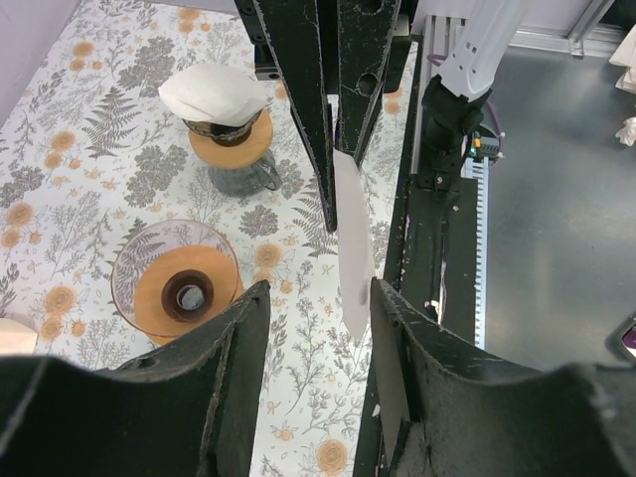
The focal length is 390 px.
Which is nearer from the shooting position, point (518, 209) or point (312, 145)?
point (312, 145)

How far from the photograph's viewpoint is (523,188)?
2.119 ft

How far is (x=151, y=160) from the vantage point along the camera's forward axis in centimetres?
66.5

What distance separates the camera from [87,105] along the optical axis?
70.7 cm

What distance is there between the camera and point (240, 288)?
1.448 ft

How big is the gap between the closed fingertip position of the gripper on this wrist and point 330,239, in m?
0.464

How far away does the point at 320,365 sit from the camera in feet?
1.781

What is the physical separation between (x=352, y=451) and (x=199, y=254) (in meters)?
0.320

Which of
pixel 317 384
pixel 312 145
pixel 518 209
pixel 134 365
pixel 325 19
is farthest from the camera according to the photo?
pixel 518 209

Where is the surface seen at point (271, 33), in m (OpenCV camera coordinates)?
(-0.019, -0.076, 0.142)

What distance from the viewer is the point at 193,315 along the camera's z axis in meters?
0.427

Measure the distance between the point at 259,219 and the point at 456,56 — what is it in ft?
1.198

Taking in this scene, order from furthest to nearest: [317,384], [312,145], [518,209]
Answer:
1. [518,209]
2. [317,384]
3. [312,145]

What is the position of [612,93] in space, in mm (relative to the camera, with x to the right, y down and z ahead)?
(540, -273, 721)

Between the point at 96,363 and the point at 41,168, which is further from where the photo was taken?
the point at 41,168

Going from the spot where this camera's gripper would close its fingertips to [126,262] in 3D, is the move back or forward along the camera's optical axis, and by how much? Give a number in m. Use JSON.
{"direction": "forward", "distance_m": 0.314}

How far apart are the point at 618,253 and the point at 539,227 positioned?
126 mm

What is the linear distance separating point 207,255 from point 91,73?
53.7cm

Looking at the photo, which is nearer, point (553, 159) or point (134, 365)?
point (134, 365)

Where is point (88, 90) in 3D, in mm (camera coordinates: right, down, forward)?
(-439, -278, 720)

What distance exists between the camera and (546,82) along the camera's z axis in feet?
2.399

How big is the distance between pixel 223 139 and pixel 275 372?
0.333 m

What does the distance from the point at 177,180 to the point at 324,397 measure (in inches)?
16.40

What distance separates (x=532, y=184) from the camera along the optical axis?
64.8cm

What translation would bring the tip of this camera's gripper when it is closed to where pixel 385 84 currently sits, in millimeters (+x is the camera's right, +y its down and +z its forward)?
(35, -103, 60)

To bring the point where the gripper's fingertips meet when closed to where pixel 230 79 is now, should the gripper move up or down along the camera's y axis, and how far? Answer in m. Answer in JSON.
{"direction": "up", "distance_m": 0.225}

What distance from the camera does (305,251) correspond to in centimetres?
60.5
